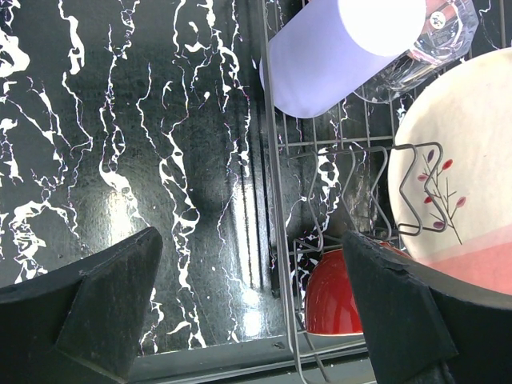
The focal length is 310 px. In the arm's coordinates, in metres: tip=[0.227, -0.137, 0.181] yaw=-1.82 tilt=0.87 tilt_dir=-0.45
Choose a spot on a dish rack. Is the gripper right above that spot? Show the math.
Dish rack: at (285, 150)
Spot straight below the gripper: (216, 211)
Gap right in the picture ≈ 0.071 m
Gap up in the picture ≈ 0.065 m
Picture right, in the arm's axes = (cos(yaw), sin(yaw)) = (cos(-1.82), sin(-1.82)) = (-0.247, -0.969)
Picture up, in the arm's axes = (-sin(yaw), cos(yaw)) = (0.969, -0.247)
Move = gap right × picture right + gap up × picture up = 0.071 × (-0.247, -0.969) + 0.065 × (0.969, -0.247) = (0.045, -0.085) m
Goal = tip + move = (0.227, -0.137) + (0.045, -0.085) = (0.272, -0.222) m
Length of the move = √(0.045² + (-0.085)²) = 0.096 m
Lined up (within 0.02 m)? 0.096 ≥ 0.02, so no
